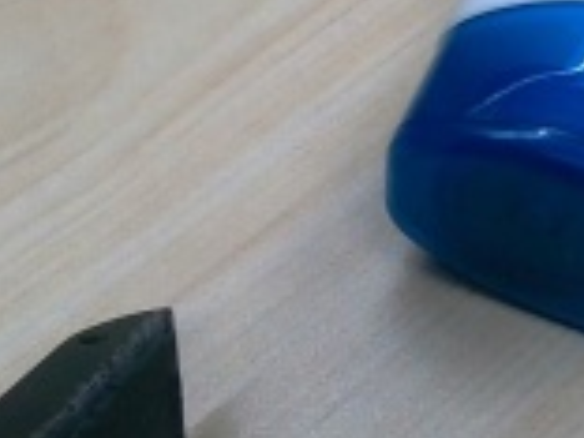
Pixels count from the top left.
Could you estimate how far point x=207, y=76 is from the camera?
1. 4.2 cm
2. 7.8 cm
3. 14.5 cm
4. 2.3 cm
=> 3. 14.5 cm
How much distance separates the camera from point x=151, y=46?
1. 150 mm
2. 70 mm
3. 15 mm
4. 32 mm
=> 1. 150 mm
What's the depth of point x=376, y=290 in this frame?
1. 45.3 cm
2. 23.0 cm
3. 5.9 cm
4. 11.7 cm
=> 4. 11.7 cm
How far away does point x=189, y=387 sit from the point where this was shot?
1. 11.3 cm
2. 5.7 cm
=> 1. 11.3 cm
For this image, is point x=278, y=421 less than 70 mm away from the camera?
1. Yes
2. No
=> 2. No
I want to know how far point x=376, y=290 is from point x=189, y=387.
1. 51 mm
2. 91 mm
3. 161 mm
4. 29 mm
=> 4. 29 mm
